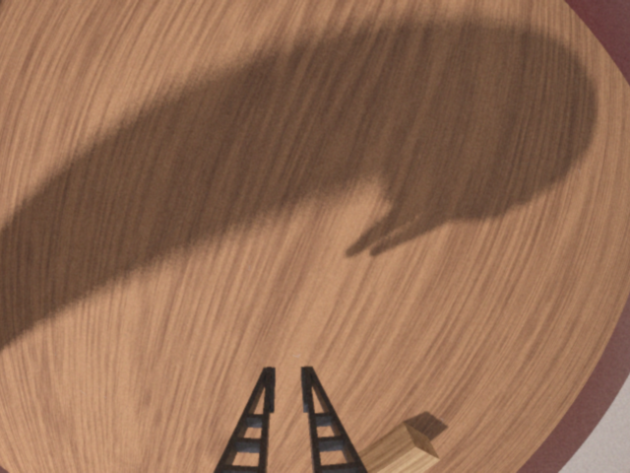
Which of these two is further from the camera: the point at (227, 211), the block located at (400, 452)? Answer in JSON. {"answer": "block located at (400, 452)"}
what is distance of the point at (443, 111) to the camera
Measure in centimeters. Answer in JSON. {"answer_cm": 16.4}
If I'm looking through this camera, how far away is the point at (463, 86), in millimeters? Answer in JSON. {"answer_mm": 162}
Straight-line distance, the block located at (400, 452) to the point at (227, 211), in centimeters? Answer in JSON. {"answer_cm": 21.8}
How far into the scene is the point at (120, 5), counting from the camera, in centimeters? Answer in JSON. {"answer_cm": 12.1}
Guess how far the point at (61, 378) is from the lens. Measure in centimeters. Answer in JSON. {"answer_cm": 16.4}
